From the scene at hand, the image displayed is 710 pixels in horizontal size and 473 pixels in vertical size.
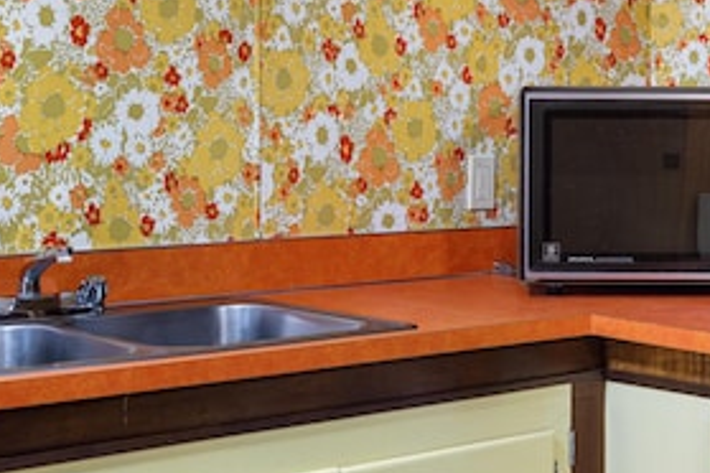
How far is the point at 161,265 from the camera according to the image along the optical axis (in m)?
2.55

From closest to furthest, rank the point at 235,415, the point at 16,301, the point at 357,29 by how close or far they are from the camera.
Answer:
the point at 235,415, the point at 16,301, the point at 357,29

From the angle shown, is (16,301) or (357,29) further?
(357,29)

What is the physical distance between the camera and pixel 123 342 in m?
2.18

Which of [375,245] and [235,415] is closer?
[235,415]

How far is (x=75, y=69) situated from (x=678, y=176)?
1.07 metres

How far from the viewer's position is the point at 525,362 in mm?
2257

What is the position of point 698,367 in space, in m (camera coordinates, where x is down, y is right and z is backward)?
(0.21, 0.54, -2.19)

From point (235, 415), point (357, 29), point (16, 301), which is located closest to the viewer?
point (235, 415)

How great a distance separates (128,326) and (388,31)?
2.64ft

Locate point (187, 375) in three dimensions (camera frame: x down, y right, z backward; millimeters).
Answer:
(180, -216, -1899)

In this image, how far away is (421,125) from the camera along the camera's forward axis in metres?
2.86

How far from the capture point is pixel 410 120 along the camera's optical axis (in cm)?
284

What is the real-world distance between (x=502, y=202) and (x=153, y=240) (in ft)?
2.60

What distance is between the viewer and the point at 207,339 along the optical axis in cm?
251

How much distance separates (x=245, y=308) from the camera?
2509 mm

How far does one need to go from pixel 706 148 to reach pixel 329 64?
0.74 m

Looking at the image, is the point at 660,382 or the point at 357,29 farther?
the point at 357,29

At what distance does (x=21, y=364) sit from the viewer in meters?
2.31

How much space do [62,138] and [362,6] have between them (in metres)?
0.65

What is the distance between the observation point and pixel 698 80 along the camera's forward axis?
3.04 m

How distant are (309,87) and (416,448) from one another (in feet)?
2.73

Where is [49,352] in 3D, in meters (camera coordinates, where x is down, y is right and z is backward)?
(0.18, -0.47, -2.30)
